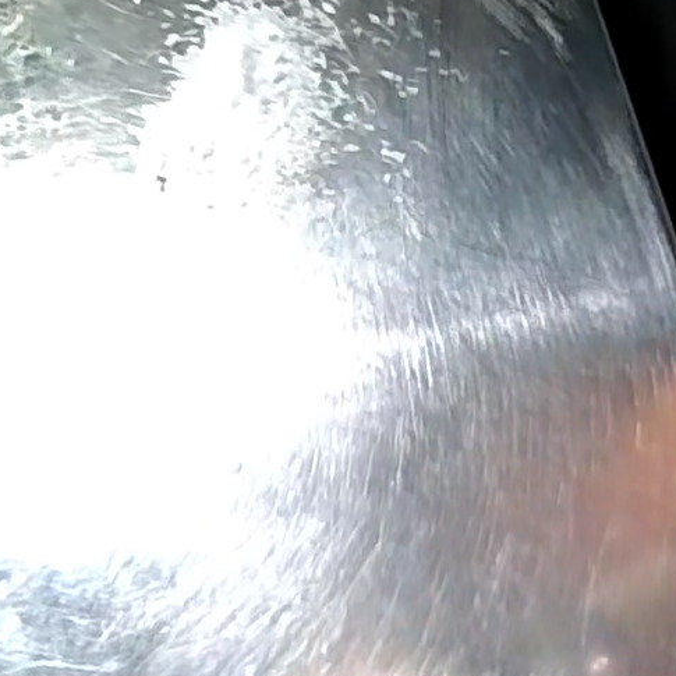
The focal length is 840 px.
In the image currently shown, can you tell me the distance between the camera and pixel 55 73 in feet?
0.873

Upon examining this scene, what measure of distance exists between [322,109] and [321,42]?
2.4cm

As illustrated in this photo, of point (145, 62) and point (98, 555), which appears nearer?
point (98, 555)

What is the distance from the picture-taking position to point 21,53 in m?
0.268

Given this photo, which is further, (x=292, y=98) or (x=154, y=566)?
(x=292, y=98)

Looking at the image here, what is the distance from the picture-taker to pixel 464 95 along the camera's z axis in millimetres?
256

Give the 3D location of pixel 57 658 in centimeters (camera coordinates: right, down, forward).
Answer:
(-7.2, 8.1, 22.9)

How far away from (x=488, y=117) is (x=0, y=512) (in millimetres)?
181

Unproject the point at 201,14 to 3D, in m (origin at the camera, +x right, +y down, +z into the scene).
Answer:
(-0.045, -0.107, 0.268)

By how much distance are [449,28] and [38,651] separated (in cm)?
21.5

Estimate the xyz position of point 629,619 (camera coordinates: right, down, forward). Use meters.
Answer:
(0.076, 0.072, 0.225)

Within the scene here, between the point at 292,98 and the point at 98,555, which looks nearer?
the point at 98,555

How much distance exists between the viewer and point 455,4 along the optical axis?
0.863 ft

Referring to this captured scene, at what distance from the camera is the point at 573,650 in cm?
22.4

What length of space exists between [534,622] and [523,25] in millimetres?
179

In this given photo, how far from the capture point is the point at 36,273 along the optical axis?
0.258 metres

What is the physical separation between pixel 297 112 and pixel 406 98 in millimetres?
35

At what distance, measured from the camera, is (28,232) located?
26.1 centimetres

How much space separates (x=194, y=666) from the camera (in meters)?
0.227

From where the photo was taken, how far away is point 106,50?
0.267 meters

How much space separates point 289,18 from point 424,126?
2.33 inches
